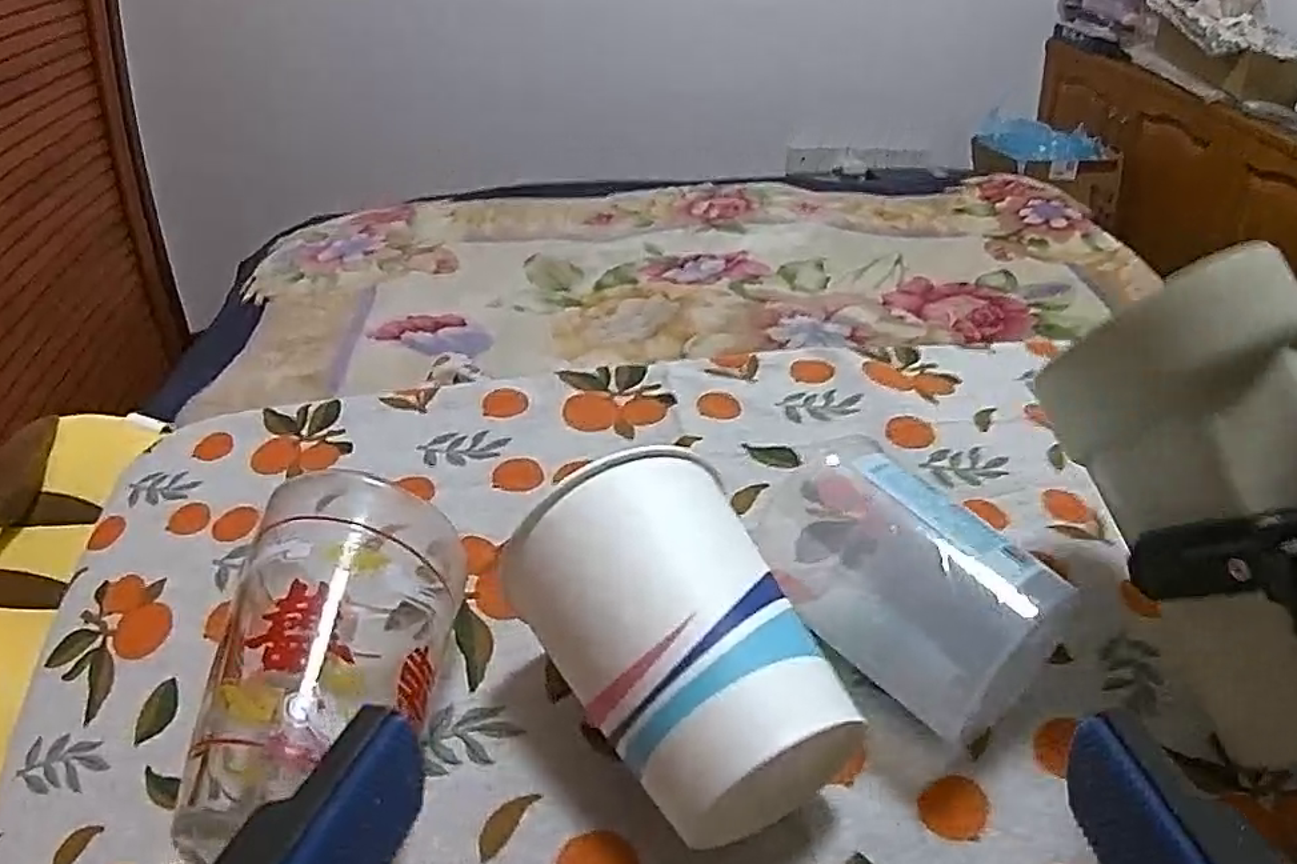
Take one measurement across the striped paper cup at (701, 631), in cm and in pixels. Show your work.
True span: about 5.4 cm
Opposite edges: (582, 703), (778, 586)
Span in pixels = sqrt((778 - 582)^2 + (703 - 586)^2) = 228 px
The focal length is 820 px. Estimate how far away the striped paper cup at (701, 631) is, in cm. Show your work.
Depth = focal length * true span / span in pixels = 820 * 5.4 / 228 = 19.4 cm
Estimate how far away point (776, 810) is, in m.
0.192
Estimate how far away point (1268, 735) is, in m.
0.189
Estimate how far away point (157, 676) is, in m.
0.213
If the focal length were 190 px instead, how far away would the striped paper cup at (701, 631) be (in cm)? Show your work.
Depth = focal length * true span / span in pixels = 190 * 5.4 / 228 = 4.5 cm
